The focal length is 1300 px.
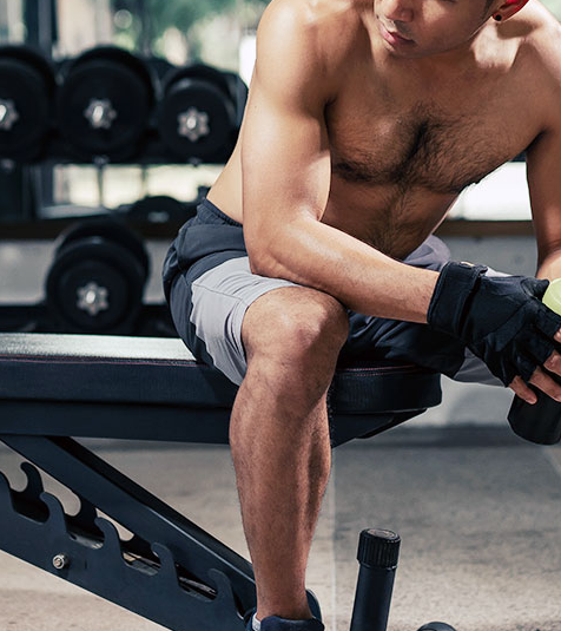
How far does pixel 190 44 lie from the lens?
14.2ft

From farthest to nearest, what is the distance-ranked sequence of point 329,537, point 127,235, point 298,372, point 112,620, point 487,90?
point 127,235 > point 329,537 > point 112,620 > point 487,90 > point 298,372

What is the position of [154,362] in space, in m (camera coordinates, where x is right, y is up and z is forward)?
(-0.17, -0.06, 1.74)

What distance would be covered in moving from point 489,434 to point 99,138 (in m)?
1.48

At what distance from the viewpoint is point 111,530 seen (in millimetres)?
1779

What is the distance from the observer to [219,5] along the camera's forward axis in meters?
4.29

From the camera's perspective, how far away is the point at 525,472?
343 centimetres

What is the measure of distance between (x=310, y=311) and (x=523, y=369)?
0.27 meters

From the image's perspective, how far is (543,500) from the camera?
313 centimetres

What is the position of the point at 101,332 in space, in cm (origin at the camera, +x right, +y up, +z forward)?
(-48, -4, 352)

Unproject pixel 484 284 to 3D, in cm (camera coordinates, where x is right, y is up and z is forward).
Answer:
(24, 4, 154)

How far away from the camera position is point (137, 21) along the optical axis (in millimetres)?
4322

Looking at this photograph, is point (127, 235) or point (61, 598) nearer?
point (61, 598)

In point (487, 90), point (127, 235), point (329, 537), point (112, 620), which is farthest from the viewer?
point (127, 235)

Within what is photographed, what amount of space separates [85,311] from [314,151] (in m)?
1.91

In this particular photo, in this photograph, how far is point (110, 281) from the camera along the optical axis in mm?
3529

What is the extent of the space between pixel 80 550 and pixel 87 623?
1.71 ft

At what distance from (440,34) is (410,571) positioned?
1.23 meters

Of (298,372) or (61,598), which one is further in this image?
(61,598)

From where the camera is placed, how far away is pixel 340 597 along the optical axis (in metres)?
2.36

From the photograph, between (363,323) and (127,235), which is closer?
(363,323)

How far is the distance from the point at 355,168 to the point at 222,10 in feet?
8.50

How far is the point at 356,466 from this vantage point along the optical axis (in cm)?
356
